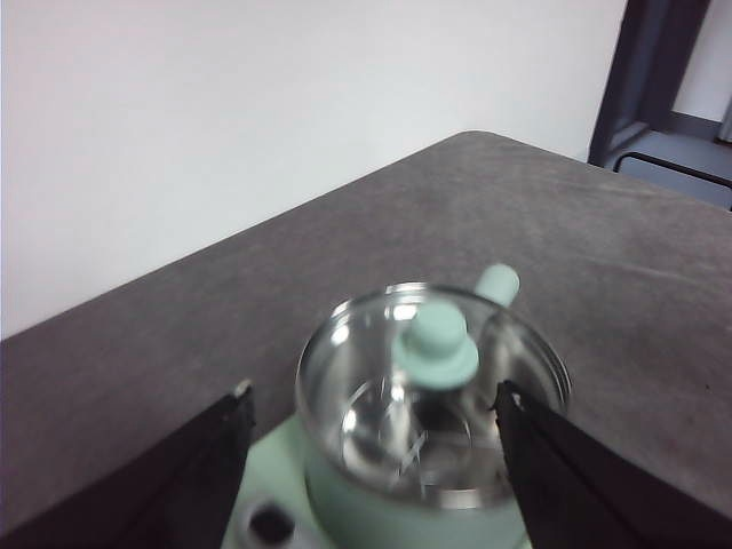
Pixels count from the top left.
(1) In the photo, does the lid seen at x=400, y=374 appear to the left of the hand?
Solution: No
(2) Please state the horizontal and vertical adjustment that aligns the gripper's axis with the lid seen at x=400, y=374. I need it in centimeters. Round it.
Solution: Move the gripper 1cm to the right and 9cm down.
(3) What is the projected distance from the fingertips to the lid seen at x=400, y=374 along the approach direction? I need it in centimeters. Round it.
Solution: 15cm along the approach axis.
